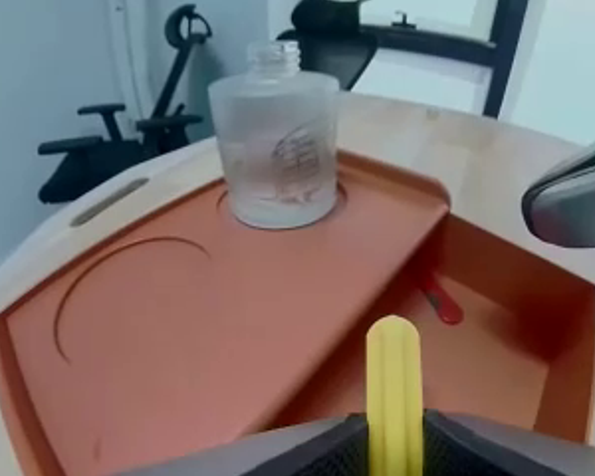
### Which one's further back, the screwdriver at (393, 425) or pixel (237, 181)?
Pixel (237, 181).

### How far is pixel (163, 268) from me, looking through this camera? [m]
0.149 m.

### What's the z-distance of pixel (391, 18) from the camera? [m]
1.137 m.

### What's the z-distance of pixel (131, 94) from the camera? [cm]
146.8 cm.

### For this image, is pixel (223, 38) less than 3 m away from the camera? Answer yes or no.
Yes.

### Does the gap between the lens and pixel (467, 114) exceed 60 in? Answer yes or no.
No.

